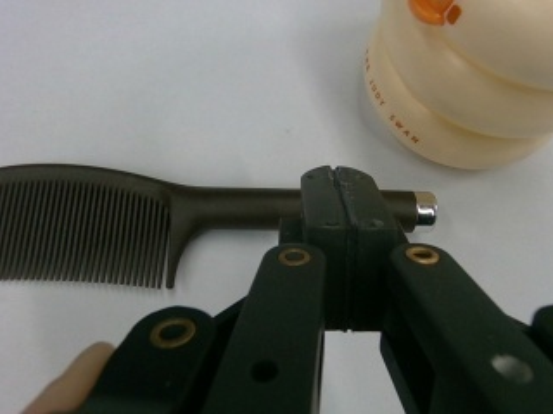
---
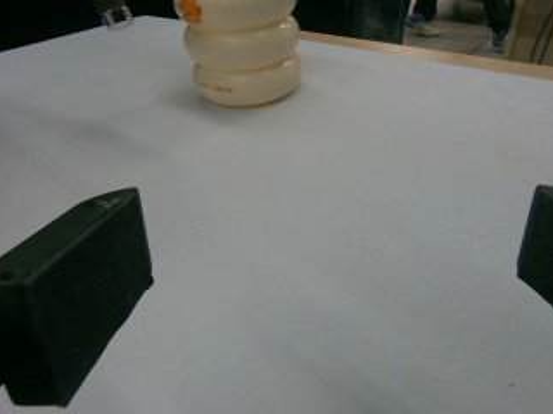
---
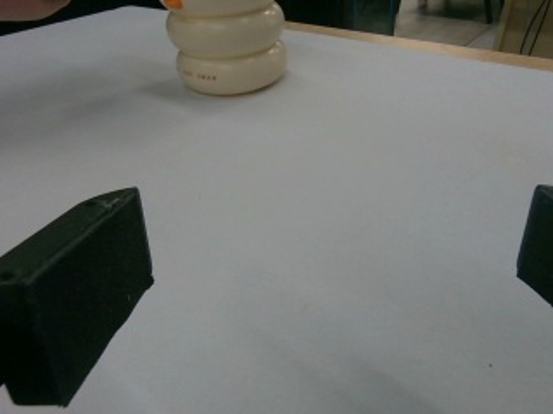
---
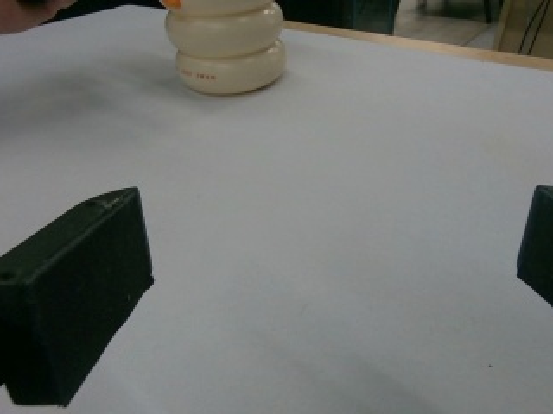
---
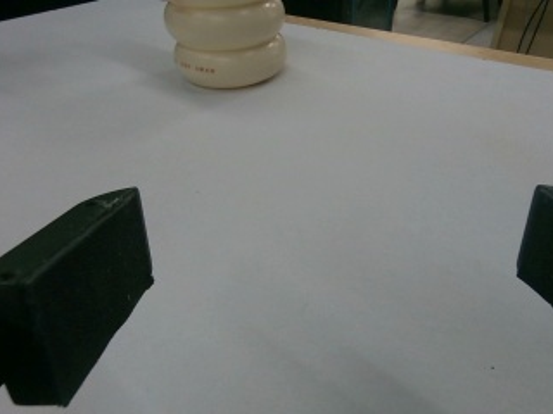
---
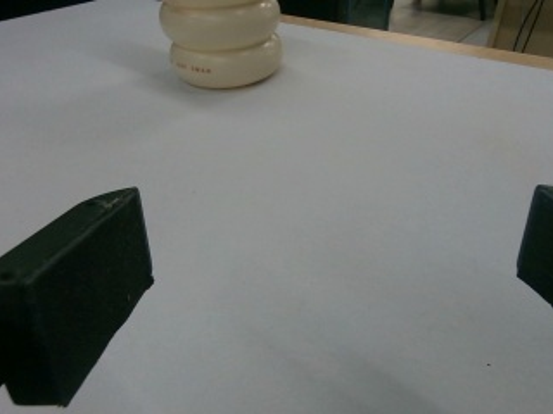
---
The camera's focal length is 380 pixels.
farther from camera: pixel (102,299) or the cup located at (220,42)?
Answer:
cup located at (220,42)
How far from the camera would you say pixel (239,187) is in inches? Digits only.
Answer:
8.9
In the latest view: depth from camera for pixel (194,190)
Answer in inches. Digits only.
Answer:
9.0
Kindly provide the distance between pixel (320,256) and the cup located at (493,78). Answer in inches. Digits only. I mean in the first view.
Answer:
3.8
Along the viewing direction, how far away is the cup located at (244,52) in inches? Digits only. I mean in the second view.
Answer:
12.1
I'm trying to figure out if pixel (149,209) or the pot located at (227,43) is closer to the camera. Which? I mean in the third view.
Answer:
pixel (149,209)
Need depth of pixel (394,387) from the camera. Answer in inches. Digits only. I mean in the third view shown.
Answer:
5.1
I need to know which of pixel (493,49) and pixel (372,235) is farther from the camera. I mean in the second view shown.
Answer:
pixel (493,49)
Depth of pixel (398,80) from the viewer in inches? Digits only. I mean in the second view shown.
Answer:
14.3
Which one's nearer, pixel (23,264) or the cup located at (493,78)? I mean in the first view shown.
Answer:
cup located at (493,78)
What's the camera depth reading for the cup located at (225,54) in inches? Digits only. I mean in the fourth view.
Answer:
12.3
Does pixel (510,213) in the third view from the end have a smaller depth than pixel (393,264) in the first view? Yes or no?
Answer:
no
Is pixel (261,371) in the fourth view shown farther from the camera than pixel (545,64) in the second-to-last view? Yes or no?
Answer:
no
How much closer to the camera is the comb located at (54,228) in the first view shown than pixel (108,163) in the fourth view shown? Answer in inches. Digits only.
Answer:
4.1
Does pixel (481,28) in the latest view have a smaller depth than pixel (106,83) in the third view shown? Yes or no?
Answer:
no
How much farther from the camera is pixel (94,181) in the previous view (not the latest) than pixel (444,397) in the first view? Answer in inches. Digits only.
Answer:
7.4
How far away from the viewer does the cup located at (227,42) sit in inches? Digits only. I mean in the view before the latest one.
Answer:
12.0
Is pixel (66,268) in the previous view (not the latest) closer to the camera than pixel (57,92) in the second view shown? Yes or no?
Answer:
yes
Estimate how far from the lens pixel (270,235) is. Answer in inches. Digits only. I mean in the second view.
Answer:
8.3
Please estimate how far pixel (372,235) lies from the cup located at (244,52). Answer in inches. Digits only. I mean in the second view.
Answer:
7.6
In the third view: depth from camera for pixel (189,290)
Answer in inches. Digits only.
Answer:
6.9
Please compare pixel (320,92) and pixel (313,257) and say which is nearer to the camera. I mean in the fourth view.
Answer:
pixel (313,257)
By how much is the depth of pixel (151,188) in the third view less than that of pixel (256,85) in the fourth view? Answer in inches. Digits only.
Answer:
3.6
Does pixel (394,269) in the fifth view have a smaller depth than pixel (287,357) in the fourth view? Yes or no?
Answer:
no
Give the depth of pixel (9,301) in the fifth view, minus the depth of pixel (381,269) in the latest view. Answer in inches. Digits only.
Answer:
-4.4
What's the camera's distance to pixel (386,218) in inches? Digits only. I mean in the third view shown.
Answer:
7.8
